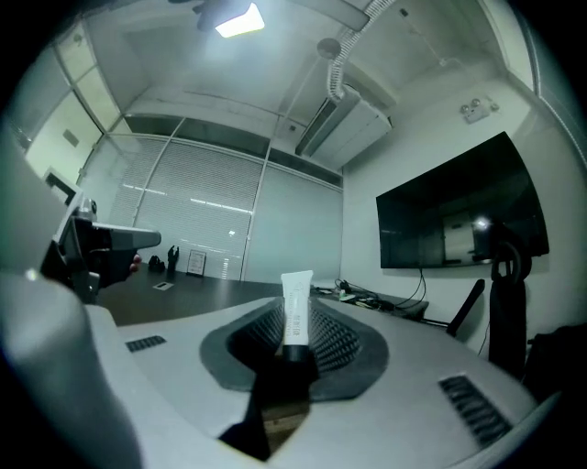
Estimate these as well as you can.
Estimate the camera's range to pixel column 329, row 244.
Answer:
188.5cm
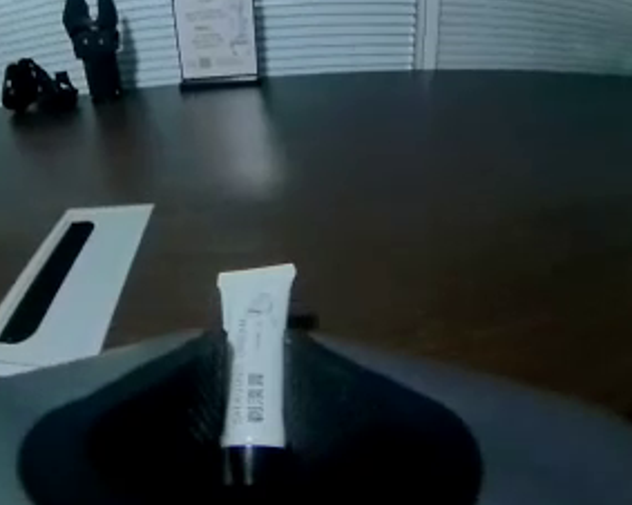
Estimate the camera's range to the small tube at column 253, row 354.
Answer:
11.4cm
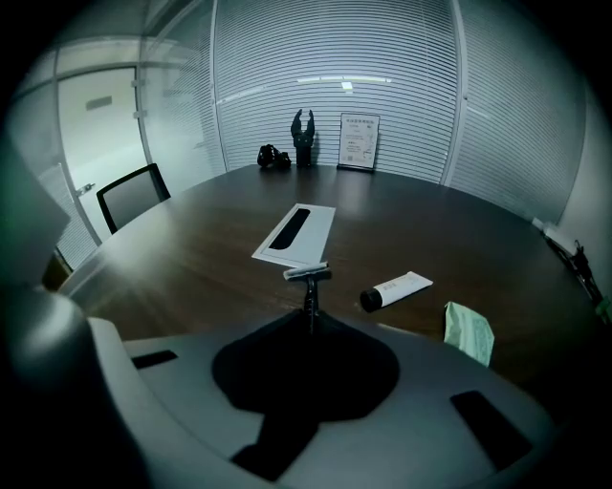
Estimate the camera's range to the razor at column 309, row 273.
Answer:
14.8cm
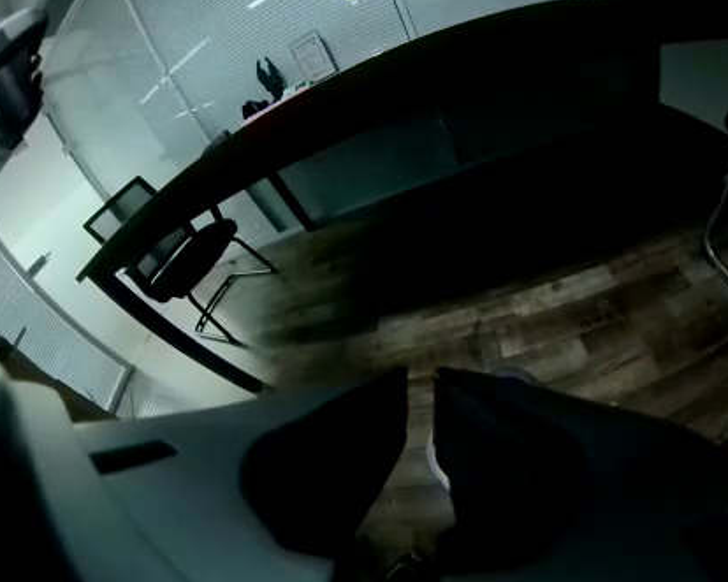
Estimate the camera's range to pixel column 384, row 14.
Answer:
81.8cm
